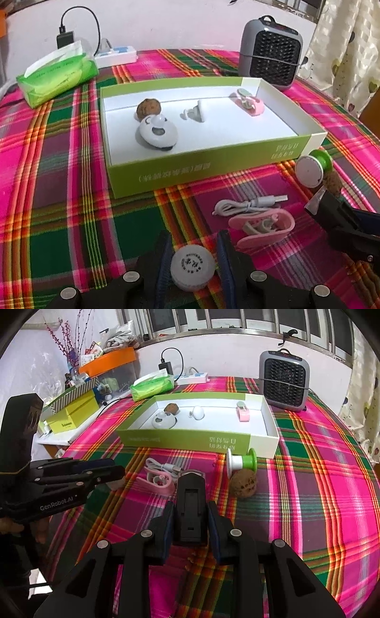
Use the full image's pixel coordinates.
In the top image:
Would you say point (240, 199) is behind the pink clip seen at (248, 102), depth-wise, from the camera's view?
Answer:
no
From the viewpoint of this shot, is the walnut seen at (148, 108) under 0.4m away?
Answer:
yes
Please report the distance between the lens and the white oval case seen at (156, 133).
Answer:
0.199m
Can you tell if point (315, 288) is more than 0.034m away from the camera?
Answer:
yes
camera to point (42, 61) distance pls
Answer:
0.259m
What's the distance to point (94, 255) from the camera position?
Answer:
0.124m
